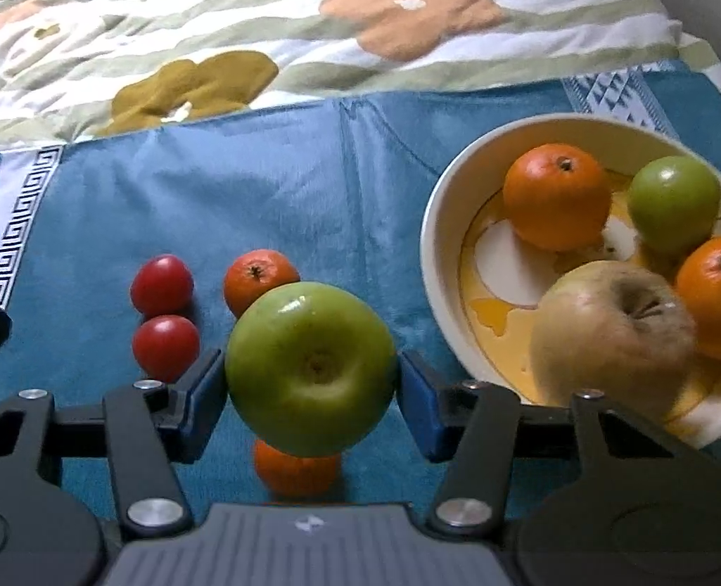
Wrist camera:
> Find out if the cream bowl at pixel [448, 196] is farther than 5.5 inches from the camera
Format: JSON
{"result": true}
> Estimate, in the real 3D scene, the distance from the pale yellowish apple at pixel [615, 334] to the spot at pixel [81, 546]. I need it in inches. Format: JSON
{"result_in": 6.9}
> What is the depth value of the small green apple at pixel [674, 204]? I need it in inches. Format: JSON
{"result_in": 9.0}
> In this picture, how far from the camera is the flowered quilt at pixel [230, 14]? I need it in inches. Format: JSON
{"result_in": 30.5}
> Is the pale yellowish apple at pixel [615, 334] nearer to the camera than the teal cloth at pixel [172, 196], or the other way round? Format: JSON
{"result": "pale yellowish apple"}
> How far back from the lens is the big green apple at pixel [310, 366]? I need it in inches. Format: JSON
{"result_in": 4.9}
